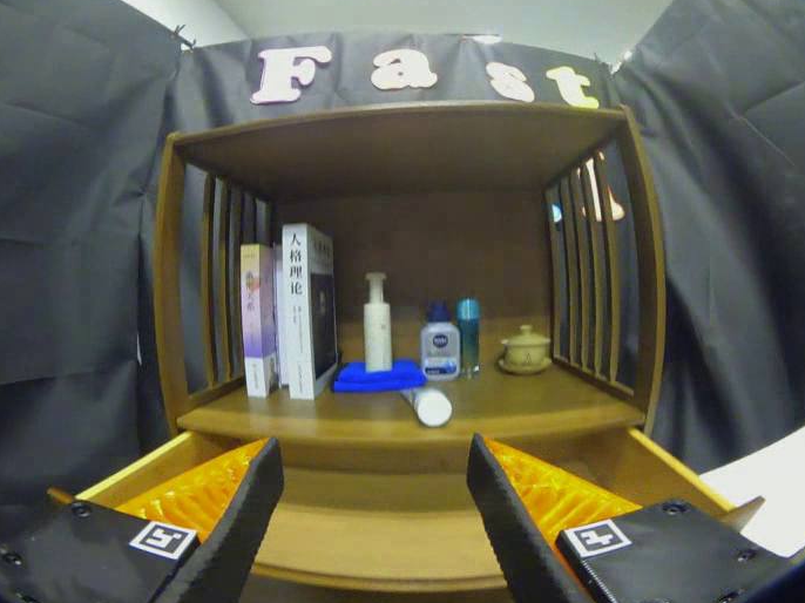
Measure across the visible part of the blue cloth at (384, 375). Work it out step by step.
Real size: about 12.9 cm
Edges: (335, 378), (424, 373)
Size in the image = sqrt((424 - 335)^2 + (378 - 373)^2) = 89 px
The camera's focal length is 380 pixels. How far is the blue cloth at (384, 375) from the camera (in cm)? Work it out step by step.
Depth = focal length * real size / size in the image = 380 * 12.9 / 89 = 55.1 cm
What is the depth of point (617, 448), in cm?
34.0
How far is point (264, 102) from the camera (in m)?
1.231
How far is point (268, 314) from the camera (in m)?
0.523
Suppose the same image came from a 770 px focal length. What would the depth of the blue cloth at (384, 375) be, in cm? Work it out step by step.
Depth = focal length * real size / size in the image = 770 * 12.9 / 89 = 111.6 cm
